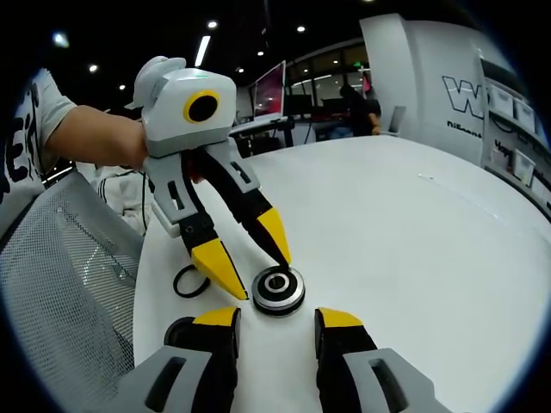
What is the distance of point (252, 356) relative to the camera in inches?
4.05

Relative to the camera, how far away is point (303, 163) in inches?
17.73

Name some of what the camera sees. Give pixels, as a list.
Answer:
- fitted black rubber ring (276, 312)

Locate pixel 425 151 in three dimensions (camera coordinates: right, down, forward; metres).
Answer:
(0.642, -0.292, 0.557)

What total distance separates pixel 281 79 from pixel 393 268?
0.70 m

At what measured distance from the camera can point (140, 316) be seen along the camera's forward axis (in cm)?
12.9

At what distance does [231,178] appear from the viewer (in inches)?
5.83

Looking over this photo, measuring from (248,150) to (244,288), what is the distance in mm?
3208

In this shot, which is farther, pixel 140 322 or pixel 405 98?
pixel 405 98

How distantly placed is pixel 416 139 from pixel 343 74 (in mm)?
2157

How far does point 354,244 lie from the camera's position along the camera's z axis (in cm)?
18.8

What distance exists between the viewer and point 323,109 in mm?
2238

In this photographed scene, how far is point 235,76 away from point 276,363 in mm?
5276

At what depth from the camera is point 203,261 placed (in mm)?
110

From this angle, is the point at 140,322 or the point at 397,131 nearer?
the point at 140,322

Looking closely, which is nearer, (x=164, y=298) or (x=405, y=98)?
(x=164, y=298)

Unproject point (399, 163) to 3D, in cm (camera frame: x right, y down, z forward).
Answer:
(34.5, -16.0, 41.8)

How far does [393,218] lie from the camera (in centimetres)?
21.5
